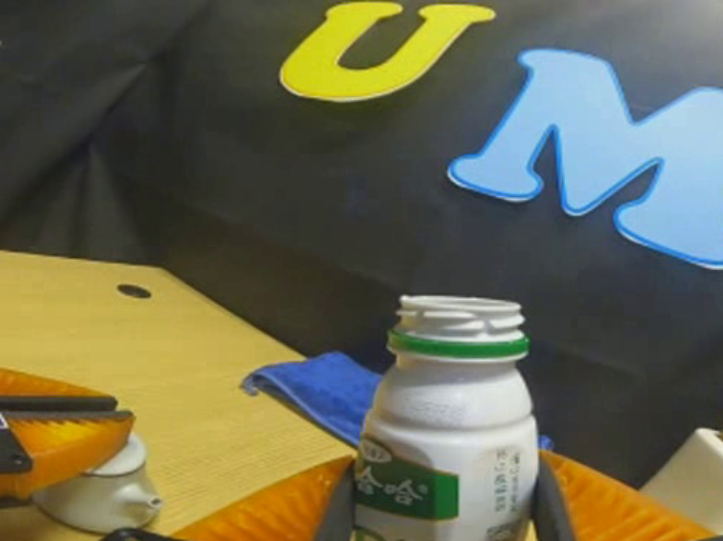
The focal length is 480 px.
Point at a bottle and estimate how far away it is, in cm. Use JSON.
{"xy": [447, 457], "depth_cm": 11.7}
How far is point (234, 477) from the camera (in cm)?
30.8
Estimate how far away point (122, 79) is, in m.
0.750
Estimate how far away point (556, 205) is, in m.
0.517
